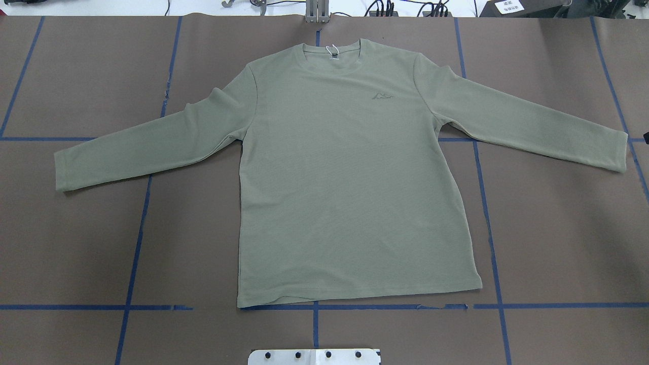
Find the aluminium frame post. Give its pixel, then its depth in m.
(316, 11), 0.992 m
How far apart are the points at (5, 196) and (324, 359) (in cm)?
82.1
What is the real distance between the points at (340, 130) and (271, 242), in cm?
33.1
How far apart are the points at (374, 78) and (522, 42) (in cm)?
45.4
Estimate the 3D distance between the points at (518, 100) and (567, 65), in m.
0.196
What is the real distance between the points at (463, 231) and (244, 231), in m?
0.499
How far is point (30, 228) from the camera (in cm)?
80.5
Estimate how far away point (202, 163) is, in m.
0.870
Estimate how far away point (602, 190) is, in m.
0.859
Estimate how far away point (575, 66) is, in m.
0.982
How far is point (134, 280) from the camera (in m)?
0.771
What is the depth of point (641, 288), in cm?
78.4
